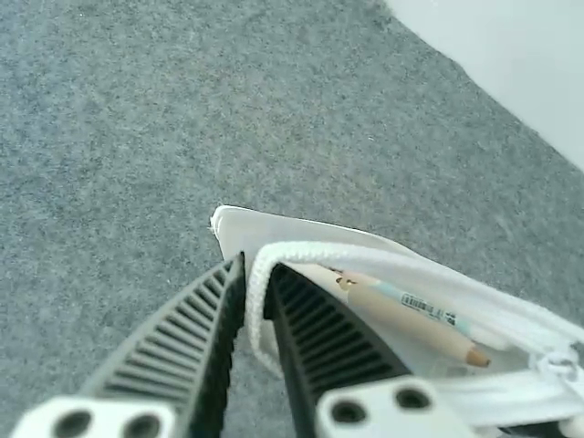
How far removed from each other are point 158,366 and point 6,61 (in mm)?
312

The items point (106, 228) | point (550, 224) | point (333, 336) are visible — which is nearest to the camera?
point (333, 336)

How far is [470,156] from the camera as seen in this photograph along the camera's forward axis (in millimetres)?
364

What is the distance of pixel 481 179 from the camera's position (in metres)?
0.358

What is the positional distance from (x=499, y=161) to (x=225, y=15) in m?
0.272

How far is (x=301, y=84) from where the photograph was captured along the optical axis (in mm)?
349

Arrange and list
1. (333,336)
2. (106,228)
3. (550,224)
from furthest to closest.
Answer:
(550,224), (106,228), (333,336)

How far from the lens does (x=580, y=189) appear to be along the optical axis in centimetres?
37.6

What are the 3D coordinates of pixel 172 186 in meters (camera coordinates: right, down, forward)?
(-0.084, -0.025, 0.293)

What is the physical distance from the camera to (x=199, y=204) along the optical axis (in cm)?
29.3

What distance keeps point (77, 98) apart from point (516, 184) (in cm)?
36.4

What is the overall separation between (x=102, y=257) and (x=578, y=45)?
41.3cm

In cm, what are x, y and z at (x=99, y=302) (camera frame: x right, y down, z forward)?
(-11.9, 5.0, 25.8)

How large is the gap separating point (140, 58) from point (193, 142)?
82 millimetres

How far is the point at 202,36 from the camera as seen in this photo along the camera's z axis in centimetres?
34.1

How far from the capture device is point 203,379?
8.5 cm

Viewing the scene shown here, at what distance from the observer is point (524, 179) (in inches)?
14.46

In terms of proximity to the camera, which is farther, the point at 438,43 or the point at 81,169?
the point at 438,43

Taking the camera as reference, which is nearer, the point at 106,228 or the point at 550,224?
the point at 106,228

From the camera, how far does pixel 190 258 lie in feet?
0.914

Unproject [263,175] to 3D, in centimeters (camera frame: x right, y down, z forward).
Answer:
(-2.2, -3.5, 31.3)

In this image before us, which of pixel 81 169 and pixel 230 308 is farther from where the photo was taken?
pixel 81 169

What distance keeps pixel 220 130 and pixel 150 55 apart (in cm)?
8.2
